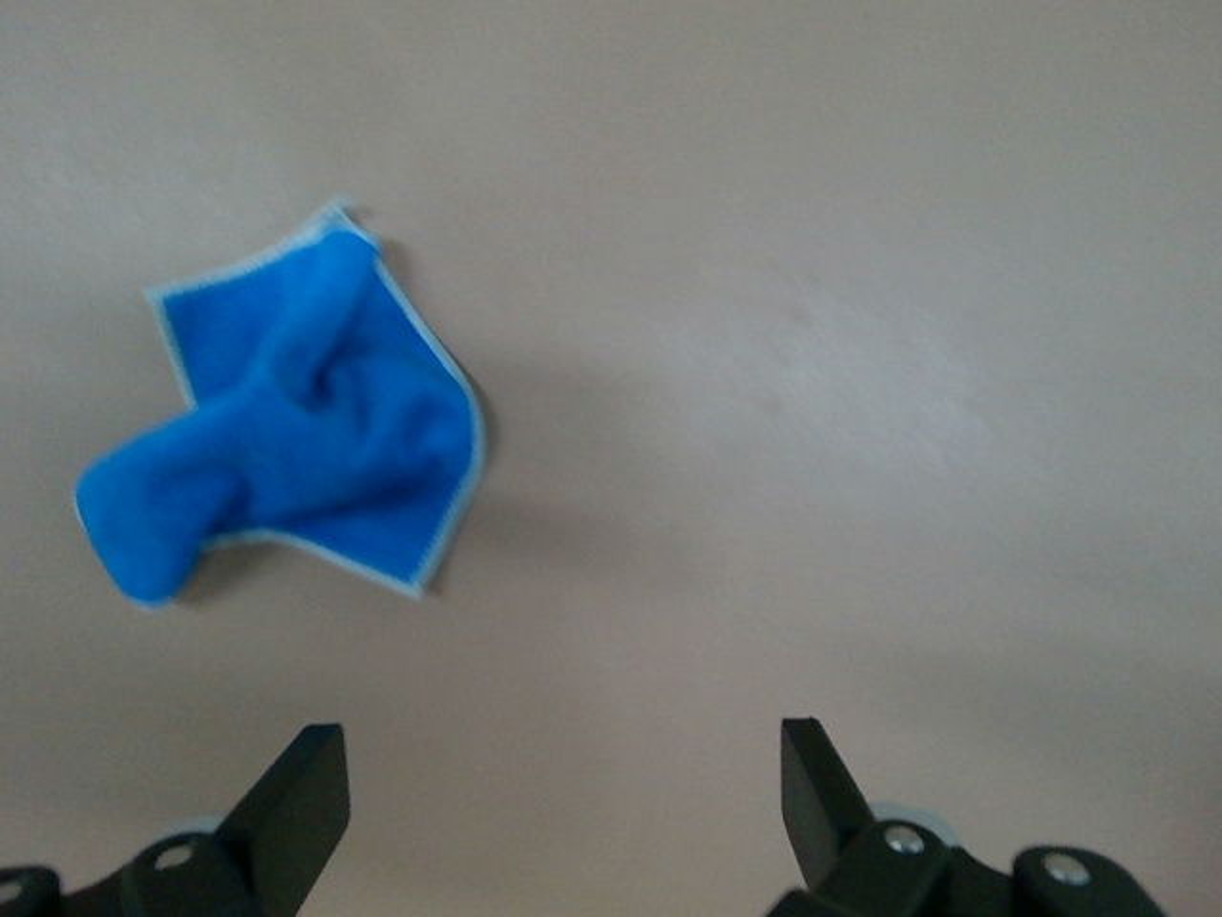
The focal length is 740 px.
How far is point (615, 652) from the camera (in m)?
0.397
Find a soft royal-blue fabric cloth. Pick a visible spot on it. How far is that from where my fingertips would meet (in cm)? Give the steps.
Where the fingertips would meet: at (567, 730), depth ≈ 16.4 cm
Soft royal-blue fabric cloth: at (329, 438), depth ≈ 34.4 cm
Forward = object depth - fingertip depth = 34.4 - 16.4 = 18.0 cm
Right of the fingertips ≈ -12.3 cm
Down from the fingertips ≈ -7.1 cm
Total distance = √(forward² + right² + down²) = √(18.0² + (-12.3)² + (-7.1)²) = 22.9 cm
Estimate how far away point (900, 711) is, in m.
0.396
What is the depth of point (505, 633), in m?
0.398
